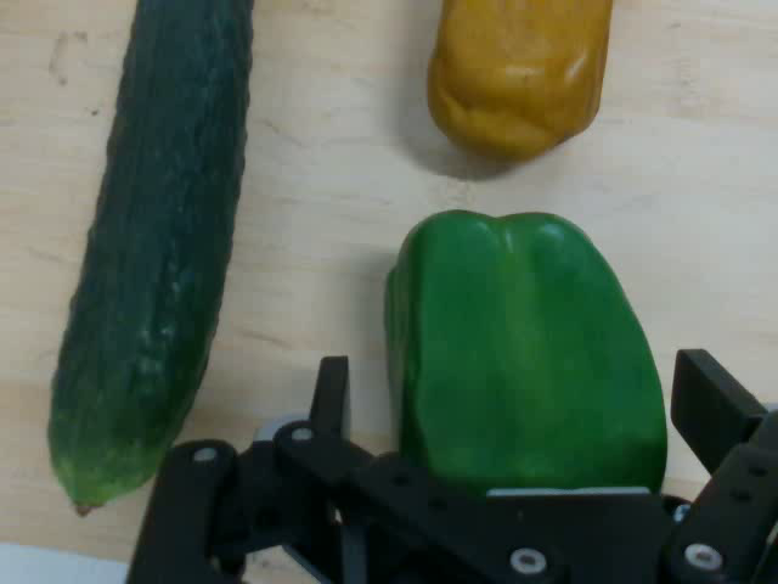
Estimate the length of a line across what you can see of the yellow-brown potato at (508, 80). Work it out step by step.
True span ≈ 5.2 cm
Edge pixels: (428, 80), (602, 80)
Span in pixels = 602 − 428 = 174 px
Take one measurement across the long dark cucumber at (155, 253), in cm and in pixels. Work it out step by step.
True span ≈ 3.8 cm
Edge pixels: (87, 238), (226, 269)
Span in pixels = √((226 − 87)² + (269 − 238)²) = 142 px
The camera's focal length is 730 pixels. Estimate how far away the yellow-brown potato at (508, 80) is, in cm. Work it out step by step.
Distance from the camera = focal length × true span / span in pixels = 730 × 5.2 / 174 = 21.8 cm
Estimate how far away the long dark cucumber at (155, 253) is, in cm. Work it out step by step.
Distance from the camera = focal length × true span / span in pixels = 730 × 3.8 / 142 = 19.5 cm
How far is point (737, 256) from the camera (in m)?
0.24
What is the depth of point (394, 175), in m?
0.25
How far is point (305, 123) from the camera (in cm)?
25.3
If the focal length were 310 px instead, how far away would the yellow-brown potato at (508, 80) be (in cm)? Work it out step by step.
Distance from the camera = focal length × true span / span in pixels = 310 × 5.2 / 174 = 9.3 cm
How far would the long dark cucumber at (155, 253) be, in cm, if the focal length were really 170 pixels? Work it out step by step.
Distance from the camera = focal length × true span / span in pixels = 170 × 3.8 / 142 = 4.5 cm
